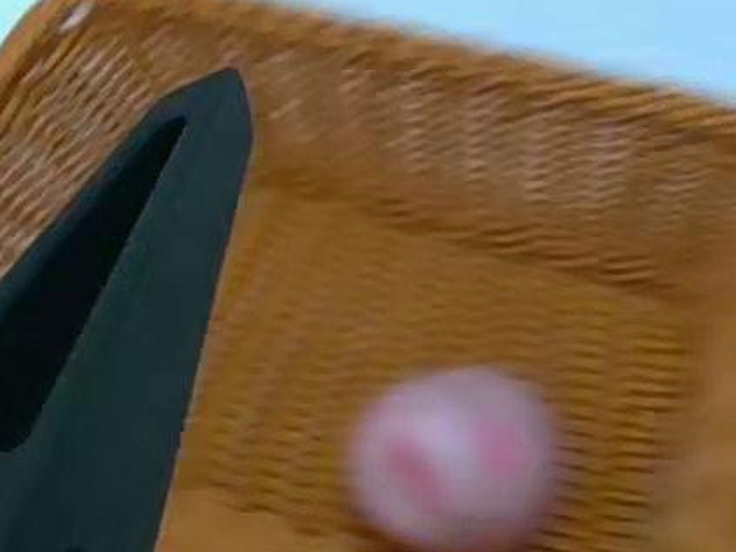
Q1. How far off is the peach located at 453,462 from whoever took this picture?
1: 56.4 centimeters
2: 93.7 centimeters
3: 155.8 centimeters
4: 33.9 centimeters
A1. 4: 33.9 centimeters

Q2. Estimate depth: point 604,181.
1: 17.8 centimeters
2: 8.6 centimeters
3: 4.1 centimeters
4: 36.9 centimeters
A2. 4: 36.9 centimeters

Q3. What's the length of the vector from the basket located at 333,331 to the peach located at 453,462?
1: 1.5 centimeters
2: 5.0 centimeters
3: 9.3 centimeters
4: 2.7 centimeters
A3. 3: 9.3 centimeters

Q4. how far is it point 435,82 to point 604,181
1: 21.7 centimeters
2: 6.5 centimeters
3: 11.9 centimeters
A4. 2: 6.5 centimeters

Q5. Taking depth into account, what's the distance between point 89,119 and point 230,39?
1: 6.3 centimeters
2: 26.8 centimeters
3: 13.0 centimeters
4: 55.3 centimeters
A5. 1: 6.3 centimeters

Q6. Please tell me the depth of point 89,119 as seen from the camera.
1: 42.3 centimeters
2: 81.2 centimeters
A6. 1: 42.3 centimeters

Q7. How far into the scene is the basket located at 333,331, counting from the camera?
1: 41.7 centimeters
2: 21.8 centimeters
A7. 1: 41.7 centimeters

Q8. Need the closer of point 474,410 and point 477,347 to the camera.
1: point 474,410
2: point 477,347
A8. 1: point 474,410

